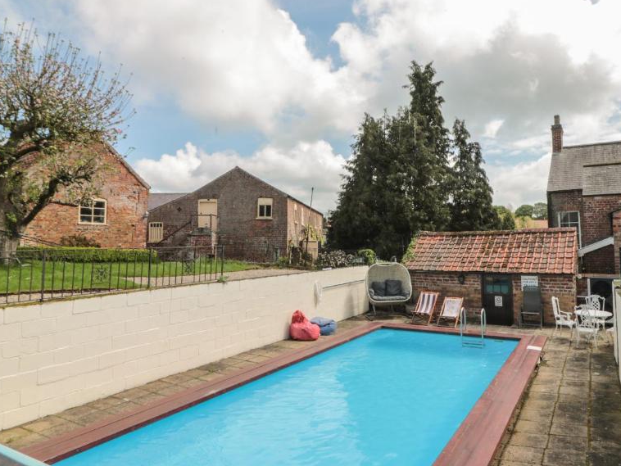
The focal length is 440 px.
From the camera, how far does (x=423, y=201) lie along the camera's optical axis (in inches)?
1040

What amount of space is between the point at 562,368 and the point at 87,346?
9.38 m

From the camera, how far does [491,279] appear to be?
1471cm

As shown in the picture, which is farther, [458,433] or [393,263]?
[393,263]

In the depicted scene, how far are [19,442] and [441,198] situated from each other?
81.2 feet

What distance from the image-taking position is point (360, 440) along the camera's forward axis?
7.83 meters

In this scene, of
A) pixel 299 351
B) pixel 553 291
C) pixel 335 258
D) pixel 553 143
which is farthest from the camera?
pixel 553 143

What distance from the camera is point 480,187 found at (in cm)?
3048

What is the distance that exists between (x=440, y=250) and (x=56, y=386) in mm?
13166

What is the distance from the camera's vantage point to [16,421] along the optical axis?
700 centimetres

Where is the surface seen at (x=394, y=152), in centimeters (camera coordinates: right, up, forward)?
(539, 513, 2720)

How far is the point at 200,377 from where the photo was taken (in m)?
9.34

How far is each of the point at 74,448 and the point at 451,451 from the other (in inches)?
197

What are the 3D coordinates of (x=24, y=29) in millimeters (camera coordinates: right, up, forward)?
(-8282, 5958, 13018)

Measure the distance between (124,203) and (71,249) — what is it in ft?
21.4

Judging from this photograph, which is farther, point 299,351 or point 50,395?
point 299,351

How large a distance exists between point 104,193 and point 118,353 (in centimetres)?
1574

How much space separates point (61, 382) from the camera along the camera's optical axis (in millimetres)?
7534

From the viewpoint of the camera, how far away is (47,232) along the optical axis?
20116mm

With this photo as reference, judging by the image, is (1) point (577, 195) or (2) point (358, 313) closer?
(2) point (358, 313)

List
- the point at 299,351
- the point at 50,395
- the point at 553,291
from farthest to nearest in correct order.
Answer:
the point at 553,291
the point at 299,351
the point at 50,395

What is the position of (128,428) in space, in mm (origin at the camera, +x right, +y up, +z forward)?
(-2683, -2893, 6940)

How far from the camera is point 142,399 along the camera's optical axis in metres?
8.11
